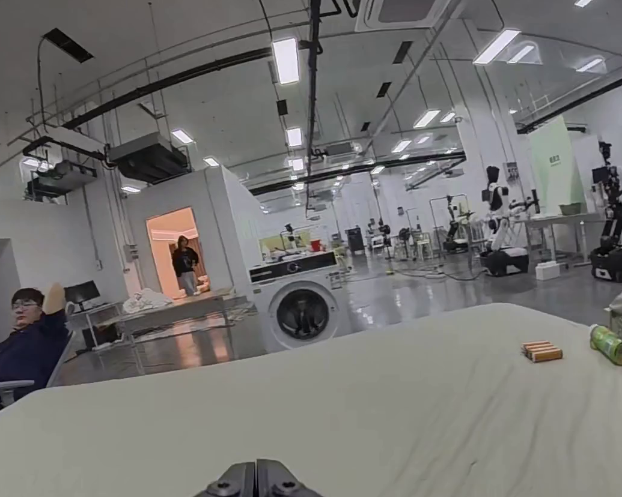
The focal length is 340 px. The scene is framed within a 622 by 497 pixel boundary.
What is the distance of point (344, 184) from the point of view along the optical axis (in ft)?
28.882

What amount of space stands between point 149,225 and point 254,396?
7.278 meters

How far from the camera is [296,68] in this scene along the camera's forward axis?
456.2 centimetres

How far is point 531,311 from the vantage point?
981mm

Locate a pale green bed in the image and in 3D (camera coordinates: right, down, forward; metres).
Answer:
(306,415), at (-0.003, 0.333, 0.631)

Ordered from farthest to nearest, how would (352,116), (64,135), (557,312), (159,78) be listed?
(352,116), (159,78), (64,135), (557,312)

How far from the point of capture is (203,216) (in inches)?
280.38

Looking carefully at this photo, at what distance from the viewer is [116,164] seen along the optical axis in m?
5.622

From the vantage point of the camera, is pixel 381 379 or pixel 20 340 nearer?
pixel 381 379

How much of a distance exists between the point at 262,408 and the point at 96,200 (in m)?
7.256

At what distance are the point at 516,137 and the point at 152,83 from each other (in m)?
6.948

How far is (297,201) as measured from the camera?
8765mm

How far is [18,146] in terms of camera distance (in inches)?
212.11

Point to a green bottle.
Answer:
[612,346]

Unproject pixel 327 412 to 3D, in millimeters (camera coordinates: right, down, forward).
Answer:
(40, 321, 625)

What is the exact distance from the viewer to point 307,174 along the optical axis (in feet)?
28.611

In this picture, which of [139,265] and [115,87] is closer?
[115,87]

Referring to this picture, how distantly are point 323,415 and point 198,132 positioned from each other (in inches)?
398.44

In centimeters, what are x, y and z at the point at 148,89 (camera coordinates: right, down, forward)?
(-226.6, -246.1, 439.3)
